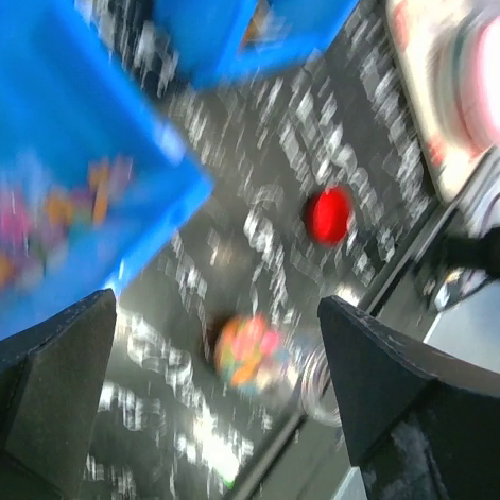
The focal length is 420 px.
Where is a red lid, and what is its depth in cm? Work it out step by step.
Position in the image: (328, 210)
Opposite edges: (326, 243), (330, 189)
Apparent size = √((330 − 326)² + (243 − 189)²) = 54 px
Real size ≈ 6.4 cm
Distance from the camera = focal length × real size ÷ apparent size = 420 × 6.4 ÷ 54 = 49.8 cm
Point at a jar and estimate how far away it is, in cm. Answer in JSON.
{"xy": [274, 364], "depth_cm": 39.7}
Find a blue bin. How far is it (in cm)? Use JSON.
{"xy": [1, 80], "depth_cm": 28.0}
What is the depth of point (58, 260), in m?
0.29
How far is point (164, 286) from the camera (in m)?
0.36
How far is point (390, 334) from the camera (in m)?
0.11
